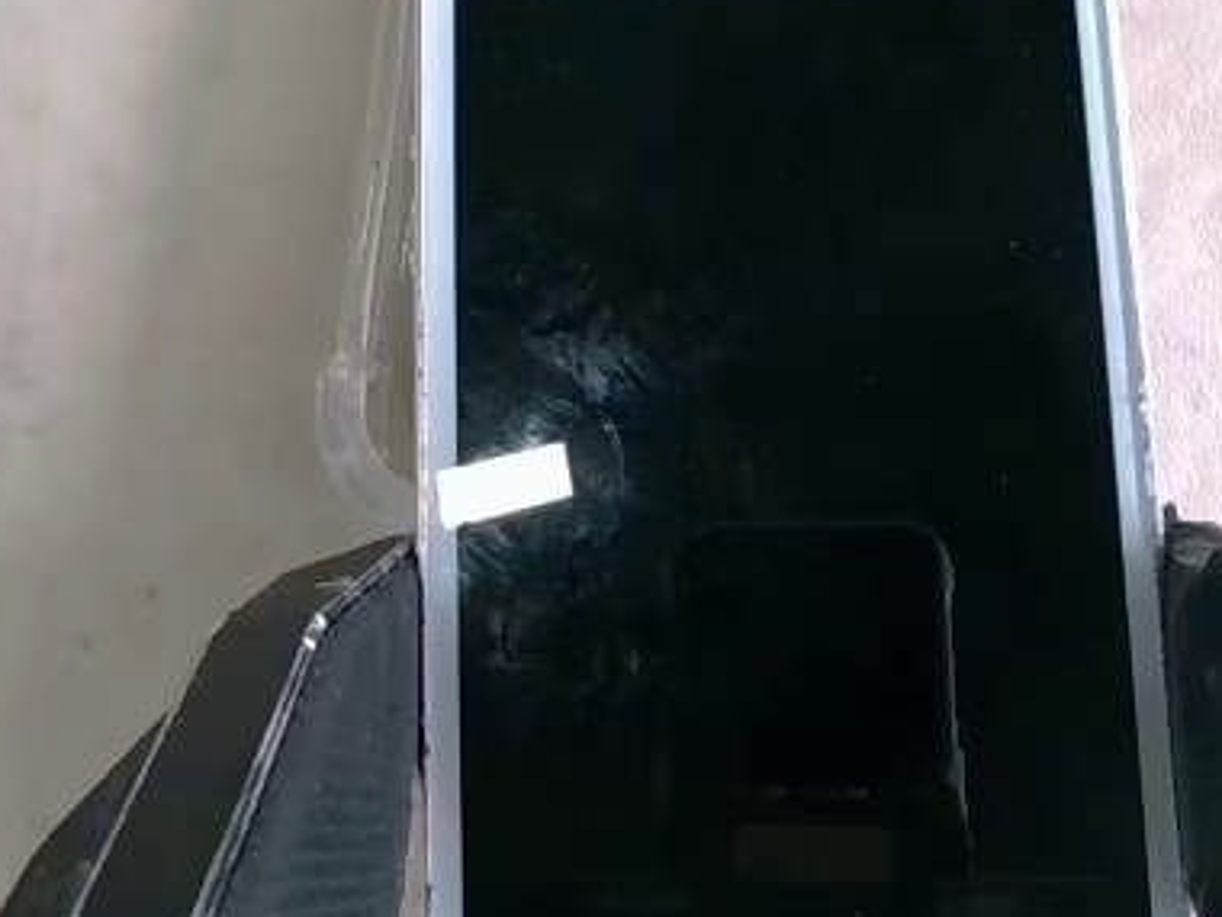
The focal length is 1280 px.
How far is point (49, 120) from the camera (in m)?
0.12
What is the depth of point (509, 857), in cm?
9.2
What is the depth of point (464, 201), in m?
0.10
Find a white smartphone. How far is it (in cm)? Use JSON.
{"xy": [799, 809], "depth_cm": 9.1}
